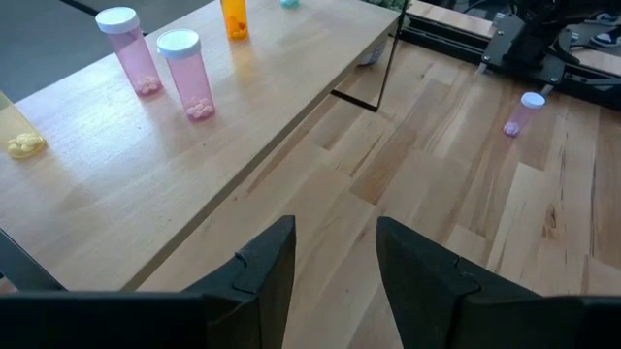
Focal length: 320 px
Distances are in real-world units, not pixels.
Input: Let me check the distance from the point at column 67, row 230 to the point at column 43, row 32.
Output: approx. 281.6 centimetres
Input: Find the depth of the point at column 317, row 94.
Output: approx. 26.6 centimetres
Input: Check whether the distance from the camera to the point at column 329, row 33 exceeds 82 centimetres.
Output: no
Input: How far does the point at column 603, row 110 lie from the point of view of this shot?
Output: approx. 49.2 centimetres
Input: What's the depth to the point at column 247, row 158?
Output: approx. 22.0 centimetres
